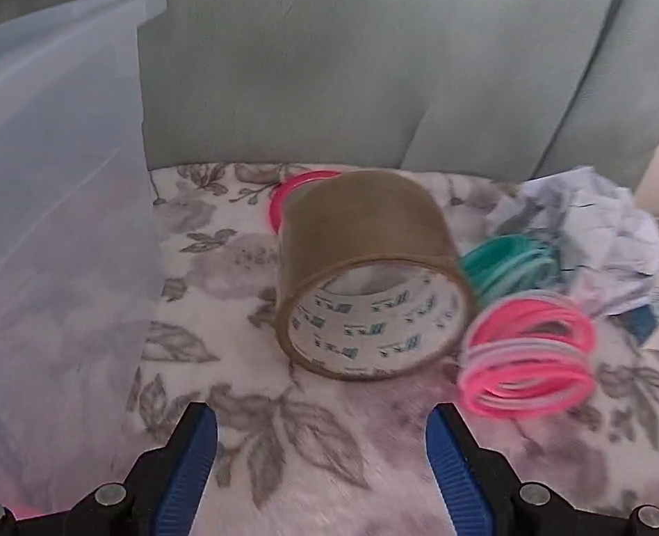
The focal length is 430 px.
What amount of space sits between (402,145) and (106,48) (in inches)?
8.86

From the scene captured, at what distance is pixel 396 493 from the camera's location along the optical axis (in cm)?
15.7

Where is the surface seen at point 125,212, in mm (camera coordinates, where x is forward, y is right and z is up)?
(165, -86, 24)

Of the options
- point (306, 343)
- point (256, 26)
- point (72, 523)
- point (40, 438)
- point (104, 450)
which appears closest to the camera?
point (72, 523)

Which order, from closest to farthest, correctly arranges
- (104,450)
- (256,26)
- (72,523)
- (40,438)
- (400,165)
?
(72,523) < (40,438) < (104,450) < (256,26) < (400,165)

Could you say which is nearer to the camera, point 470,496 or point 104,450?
point 470,496

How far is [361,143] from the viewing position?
29.8 cm

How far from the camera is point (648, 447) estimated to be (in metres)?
0.168

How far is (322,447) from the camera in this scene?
171 millimetres

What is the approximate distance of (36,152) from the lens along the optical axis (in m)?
0.089

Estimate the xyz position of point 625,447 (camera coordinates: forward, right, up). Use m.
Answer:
(0.170, 0.156, -0.090)

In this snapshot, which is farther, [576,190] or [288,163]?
[288,163]

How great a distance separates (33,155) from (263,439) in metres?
0.142

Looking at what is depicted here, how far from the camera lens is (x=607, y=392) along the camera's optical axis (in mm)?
195

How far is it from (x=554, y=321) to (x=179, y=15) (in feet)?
0.887

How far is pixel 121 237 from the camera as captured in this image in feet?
0.543

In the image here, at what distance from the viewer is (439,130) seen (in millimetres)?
274

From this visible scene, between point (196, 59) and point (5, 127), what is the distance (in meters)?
0.210

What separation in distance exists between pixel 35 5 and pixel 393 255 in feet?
0.982

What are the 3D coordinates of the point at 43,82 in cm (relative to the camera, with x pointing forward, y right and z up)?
(7.7, -6.6, 4.5)

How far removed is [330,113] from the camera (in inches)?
11.18

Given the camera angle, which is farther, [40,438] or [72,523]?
[40,438]

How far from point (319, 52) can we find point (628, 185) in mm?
295
